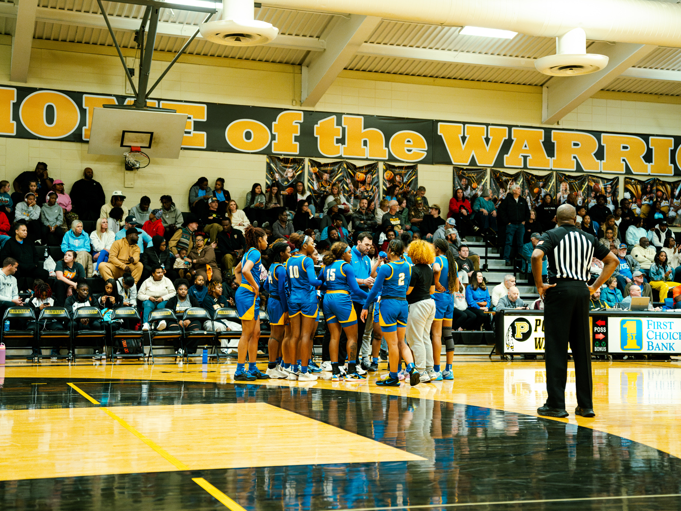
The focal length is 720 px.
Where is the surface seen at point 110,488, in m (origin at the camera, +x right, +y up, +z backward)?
(-1.09, -1.10, -3.40)

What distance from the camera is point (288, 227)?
646 inches

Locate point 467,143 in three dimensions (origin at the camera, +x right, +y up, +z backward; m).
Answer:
(3.49, 3.07, -19.72)

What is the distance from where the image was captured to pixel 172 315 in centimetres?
1213

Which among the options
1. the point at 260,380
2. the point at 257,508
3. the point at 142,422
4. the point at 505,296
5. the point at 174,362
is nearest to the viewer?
the point at 257,508

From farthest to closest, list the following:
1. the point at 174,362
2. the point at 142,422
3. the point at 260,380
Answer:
the point at 174,362, the point at 260,380, the point at 142,422

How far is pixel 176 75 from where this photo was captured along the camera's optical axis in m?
17.7

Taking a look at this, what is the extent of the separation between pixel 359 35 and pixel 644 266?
9.41m

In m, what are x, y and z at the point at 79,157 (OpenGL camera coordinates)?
(-6.11, 2.31, -16.84)

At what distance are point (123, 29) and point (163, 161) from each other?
325cm

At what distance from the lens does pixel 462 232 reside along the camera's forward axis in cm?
1855

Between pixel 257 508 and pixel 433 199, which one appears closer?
pixel 257 508

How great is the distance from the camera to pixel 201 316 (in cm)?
1219

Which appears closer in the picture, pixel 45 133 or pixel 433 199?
pixel 45 133

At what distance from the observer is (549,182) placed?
20164mm

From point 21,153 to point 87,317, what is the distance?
6652mm

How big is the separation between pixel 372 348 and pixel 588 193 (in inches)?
492

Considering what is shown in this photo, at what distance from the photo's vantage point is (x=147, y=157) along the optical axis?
52.2 ft

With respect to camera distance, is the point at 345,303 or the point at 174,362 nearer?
the point at 345,303

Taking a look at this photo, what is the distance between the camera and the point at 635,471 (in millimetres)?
3863

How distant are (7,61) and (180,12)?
4.26 meters

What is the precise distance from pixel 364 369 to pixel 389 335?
80.6 inches

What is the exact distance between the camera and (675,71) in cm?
1948
